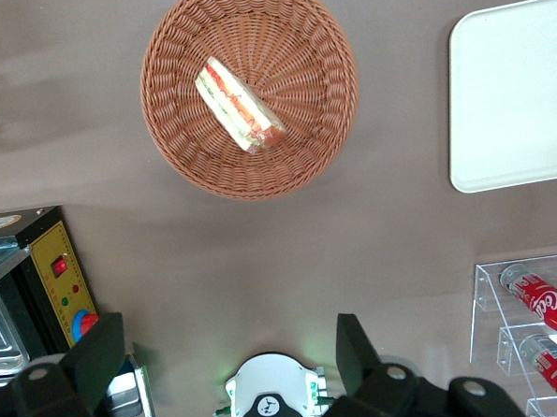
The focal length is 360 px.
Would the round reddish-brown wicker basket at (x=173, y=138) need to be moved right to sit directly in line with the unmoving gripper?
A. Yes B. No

A

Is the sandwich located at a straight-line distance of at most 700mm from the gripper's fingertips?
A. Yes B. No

A

